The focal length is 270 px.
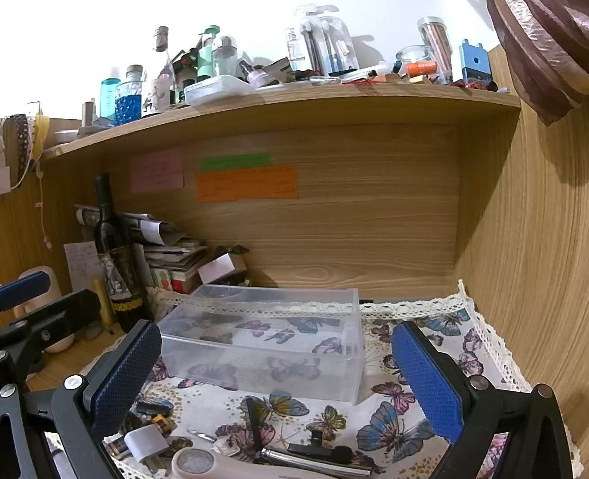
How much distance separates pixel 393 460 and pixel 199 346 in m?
0.24

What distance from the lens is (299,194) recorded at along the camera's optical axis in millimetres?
509

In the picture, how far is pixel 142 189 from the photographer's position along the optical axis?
55.0 cm

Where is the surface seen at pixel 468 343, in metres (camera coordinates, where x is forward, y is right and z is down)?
(0.340, 0.270, 0.156)

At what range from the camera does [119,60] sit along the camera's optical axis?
0.50 metres

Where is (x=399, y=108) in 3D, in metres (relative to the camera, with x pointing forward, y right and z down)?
(0.311, 0.139, -0.170)

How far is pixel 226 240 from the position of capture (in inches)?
21.78

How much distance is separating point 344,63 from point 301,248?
35.6cm

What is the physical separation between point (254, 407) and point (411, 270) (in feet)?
1.28

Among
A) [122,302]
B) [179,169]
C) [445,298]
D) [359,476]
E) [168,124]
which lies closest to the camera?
[359,476]

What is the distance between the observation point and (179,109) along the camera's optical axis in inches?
11.14

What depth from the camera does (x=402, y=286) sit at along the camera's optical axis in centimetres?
52.1

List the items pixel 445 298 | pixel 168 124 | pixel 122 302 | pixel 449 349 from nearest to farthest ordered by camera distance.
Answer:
pixel 168 124 < pixel 449 349 < pixel 122 302 < pixel 445 298

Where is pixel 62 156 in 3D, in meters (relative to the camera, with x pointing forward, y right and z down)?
(0.346, -0.412, -0.154)

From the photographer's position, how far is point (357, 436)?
224 millimetres

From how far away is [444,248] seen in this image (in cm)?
48.8

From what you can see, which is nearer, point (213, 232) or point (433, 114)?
point (433, 114)

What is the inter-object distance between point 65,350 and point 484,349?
0.70 meters

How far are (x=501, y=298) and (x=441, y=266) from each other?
7.78 inches

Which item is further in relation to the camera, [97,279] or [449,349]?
[97,279]

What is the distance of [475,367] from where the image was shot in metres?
0.29

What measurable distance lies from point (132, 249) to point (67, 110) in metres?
0.59

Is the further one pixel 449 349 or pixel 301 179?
pixel 301 179
